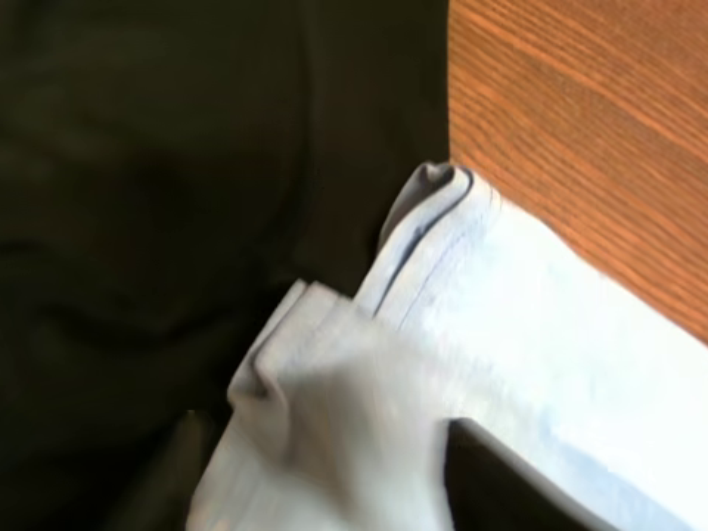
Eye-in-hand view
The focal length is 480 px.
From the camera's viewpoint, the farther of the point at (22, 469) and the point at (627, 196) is the point at (627, 196).
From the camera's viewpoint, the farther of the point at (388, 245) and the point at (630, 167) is the point at (630, 167).
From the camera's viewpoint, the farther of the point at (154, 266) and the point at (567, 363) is the point at (567, 363).
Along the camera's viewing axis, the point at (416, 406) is 16.1 centimetres out.
